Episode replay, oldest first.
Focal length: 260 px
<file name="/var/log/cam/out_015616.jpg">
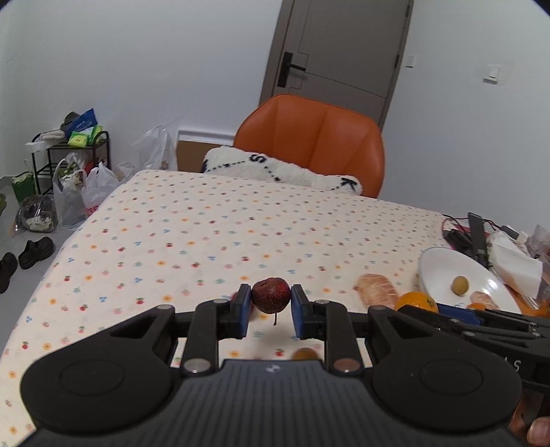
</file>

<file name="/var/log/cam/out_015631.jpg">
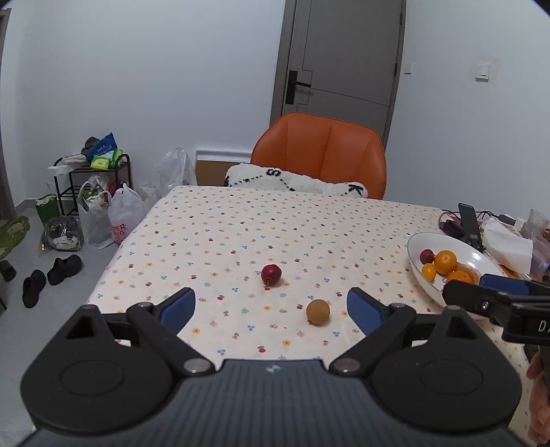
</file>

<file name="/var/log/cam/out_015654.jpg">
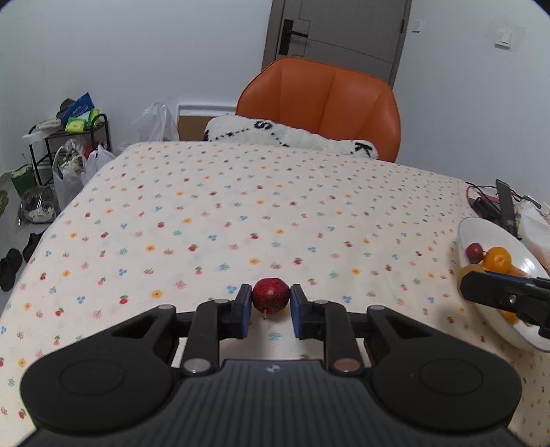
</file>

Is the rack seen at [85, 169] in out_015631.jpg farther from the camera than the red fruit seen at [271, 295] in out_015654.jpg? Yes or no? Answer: Yes.
